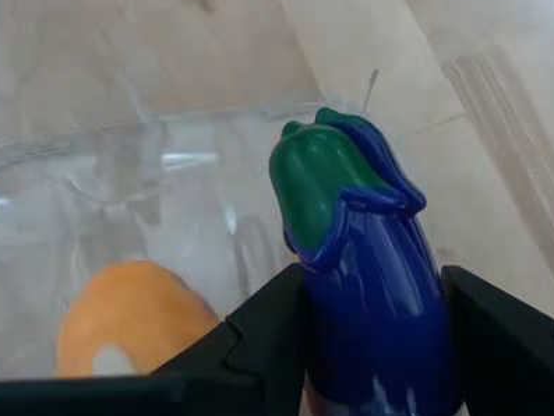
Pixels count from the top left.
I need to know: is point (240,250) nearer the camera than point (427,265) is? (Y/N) N
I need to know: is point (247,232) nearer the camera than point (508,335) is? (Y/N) N
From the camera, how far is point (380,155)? Depth: 0.093 m.
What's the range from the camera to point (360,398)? I'd say 0.086 m.
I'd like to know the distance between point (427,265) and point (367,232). I'd say 0.015 m.
